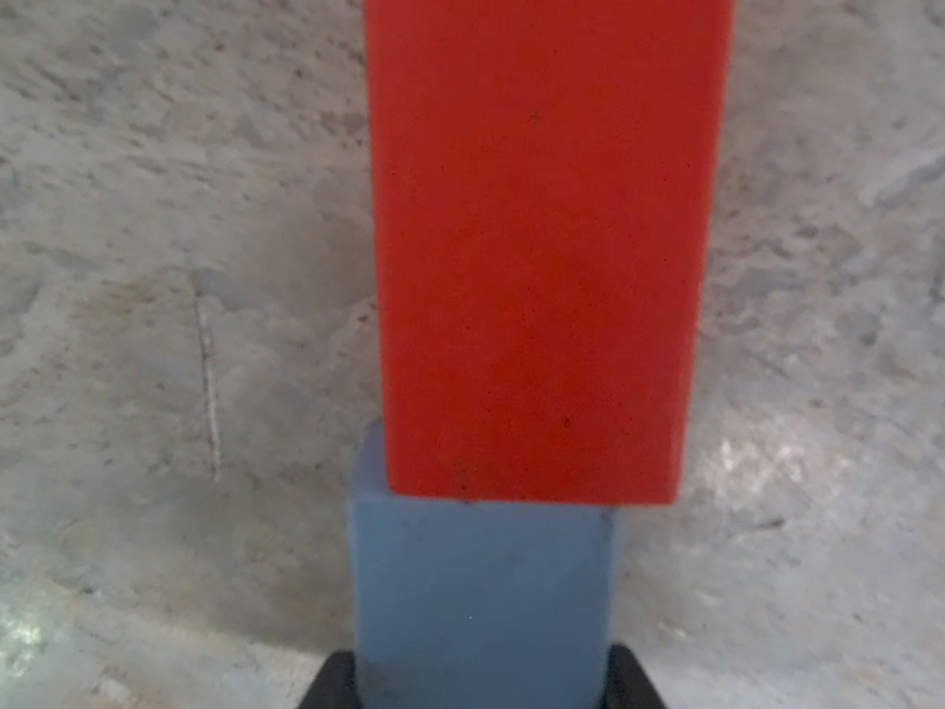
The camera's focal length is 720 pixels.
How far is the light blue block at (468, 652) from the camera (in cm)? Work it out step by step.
Actual size ≈ 2.7 cm
Opposite edges: (356, 652), (605, 652)
Size in the image = 605 − 356 = 249 px
Depth = focal length × actual size ÷ size in the image = 720 × 2.7 ÷ 249 = 7.8 cm
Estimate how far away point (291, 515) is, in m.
0.090
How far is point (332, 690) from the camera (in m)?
0.082
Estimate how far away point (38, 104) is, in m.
0.074
